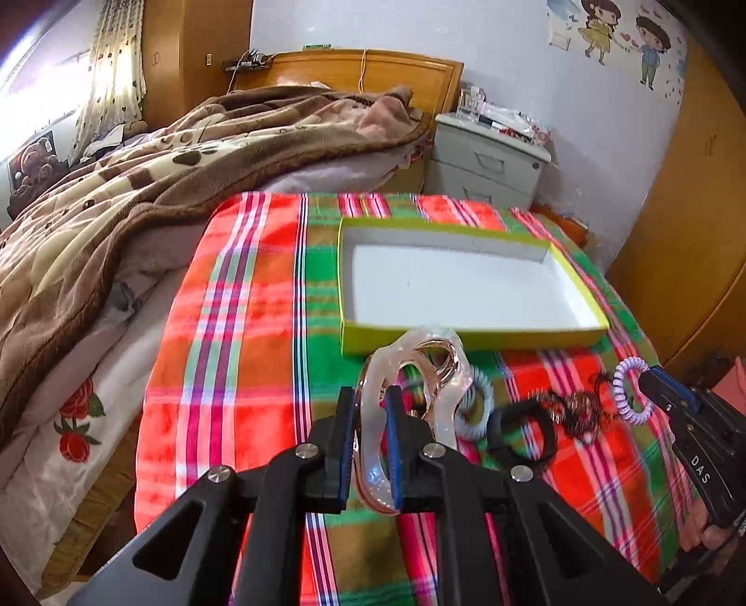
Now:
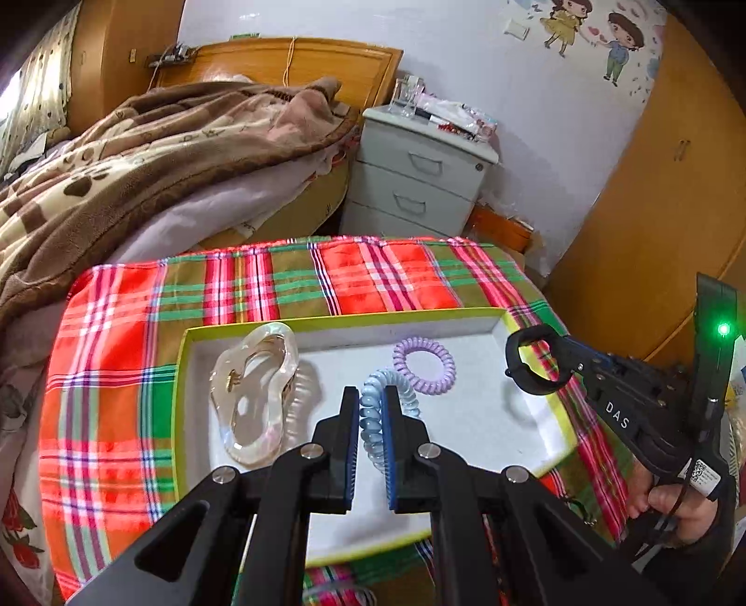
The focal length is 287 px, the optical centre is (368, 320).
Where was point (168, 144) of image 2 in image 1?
[267, 134]
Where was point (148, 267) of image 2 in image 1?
[291, 197]
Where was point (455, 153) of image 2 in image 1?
[514, 153]
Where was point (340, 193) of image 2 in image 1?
[418, 186]
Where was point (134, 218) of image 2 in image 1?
[261, 176]
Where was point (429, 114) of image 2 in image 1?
[491, 121]
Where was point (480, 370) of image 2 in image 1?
[534, 278]
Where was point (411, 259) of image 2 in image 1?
[483, 213]
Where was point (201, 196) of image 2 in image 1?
[313, 168]
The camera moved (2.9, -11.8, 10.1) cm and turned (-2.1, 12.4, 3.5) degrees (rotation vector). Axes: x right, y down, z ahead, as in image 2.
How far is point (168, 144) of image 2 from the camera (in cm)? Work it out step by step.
Same point in image 1: (267, 134)
Lens distortion: too large to triangulate
Estimated depth: about 52.0 cm
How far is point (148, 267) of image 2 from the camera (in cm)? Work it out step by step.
Same point in image 1: (291, 197)
Lens distortion: too large to triangulate
Estimated depth: about 22.0 cm
